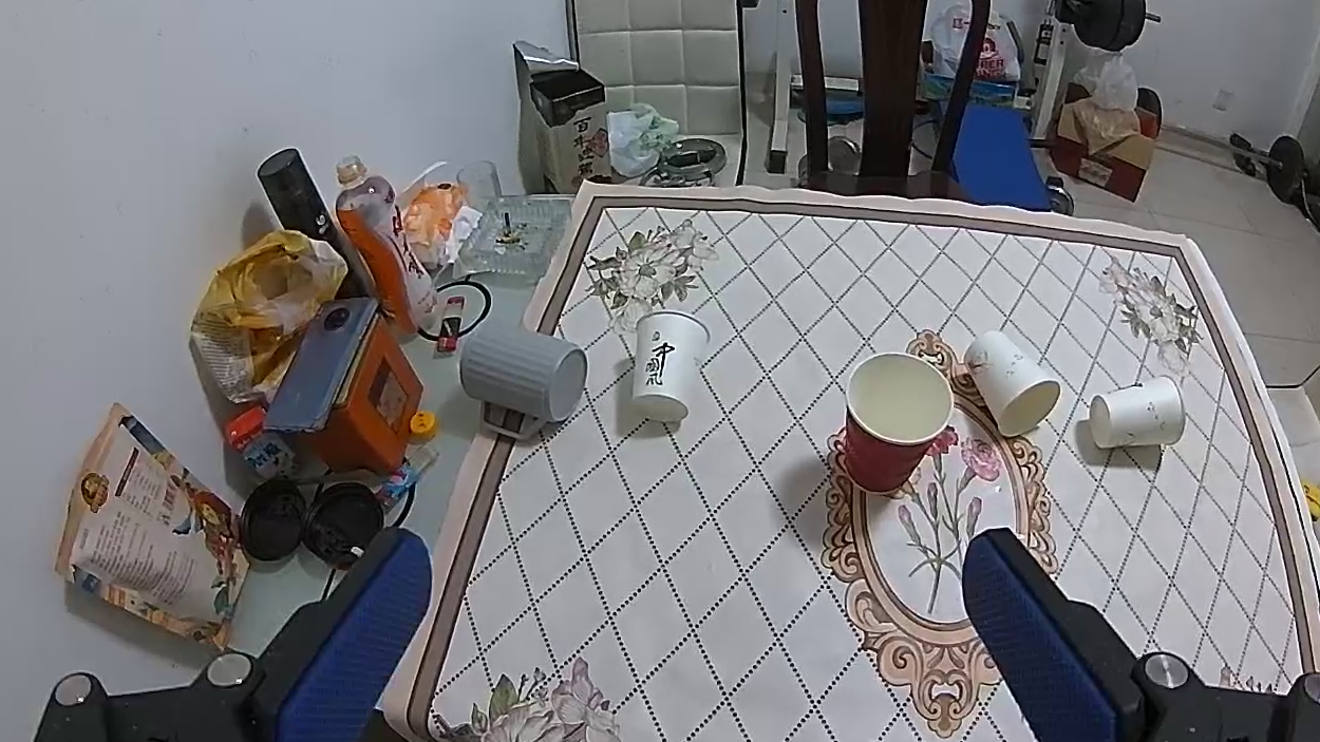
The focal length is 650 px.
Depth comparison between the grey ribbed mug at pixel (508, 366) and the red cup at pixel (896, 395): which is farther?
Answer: It would be the grey ribbed mug.
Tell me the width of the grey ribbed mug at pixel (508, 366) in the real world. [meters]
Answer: Around 0.119 m across.
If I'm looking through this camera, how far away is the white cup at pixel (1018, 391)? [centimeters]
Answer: That's 53.2 cm.
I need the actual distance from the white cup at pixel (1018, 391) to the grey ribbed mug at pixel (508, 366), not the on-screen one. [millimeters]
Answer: They're about 465 mm apart.
